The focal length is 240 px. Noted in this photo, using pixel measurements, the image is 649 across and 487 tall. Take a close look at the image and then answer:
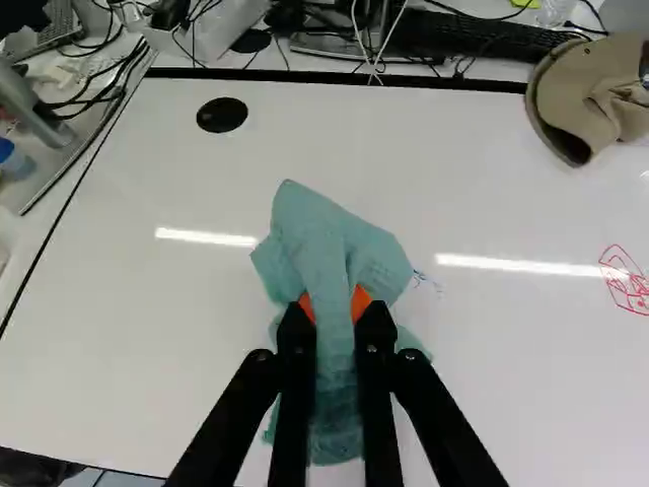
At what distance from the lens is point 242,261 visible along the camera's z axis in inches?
12.50

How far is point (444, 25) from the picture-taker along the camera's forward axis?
47.2cm

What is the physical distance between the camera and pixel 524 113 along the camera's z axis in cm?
43.0

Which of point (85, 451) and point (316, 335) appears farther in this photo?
point (85, 451)

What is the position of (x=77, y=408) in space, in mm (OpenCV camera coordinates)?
(-271, 165, 245)

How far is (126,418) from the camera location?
243 millimetres

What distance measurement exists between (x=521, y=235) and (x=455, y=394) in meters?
0.232

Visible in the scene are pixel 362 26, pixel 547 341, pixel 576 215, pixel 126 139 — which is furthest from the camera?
pixel 362 26

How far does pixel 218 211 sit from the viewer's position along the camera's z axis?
34.8 centimetres

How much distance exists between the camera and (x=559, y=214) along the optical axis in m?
0.347

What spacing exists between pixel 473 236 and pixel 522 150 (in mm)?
200

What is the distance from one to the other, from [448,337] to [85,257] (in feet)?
1.567

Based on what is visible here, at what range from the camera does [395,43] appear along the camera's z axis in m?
0.467

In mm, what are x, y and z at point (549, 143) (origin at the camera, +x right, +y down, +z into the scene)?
(362, -183, 398)

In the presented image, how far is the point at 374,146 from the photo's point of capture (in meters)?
0.398

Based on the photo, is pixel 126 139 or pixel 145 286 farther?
pixel 126 139

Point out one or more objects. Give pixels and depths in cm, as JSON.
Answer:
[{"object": "white tabletop", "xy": [507, 385], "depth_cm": 26.0}]

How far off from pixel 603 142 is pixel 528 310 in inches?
12.52
